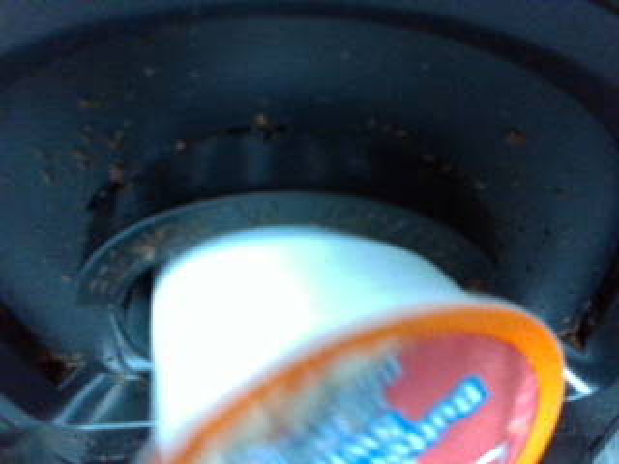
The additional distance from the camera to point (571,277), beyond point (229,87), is 3.0 cm.
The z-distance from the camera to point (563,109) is 6.2 cm.
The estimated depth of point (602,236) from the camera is 8.2 cm.
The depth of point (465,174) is 7.1 cm.
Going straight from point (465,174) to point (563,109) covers 1.4 cm.
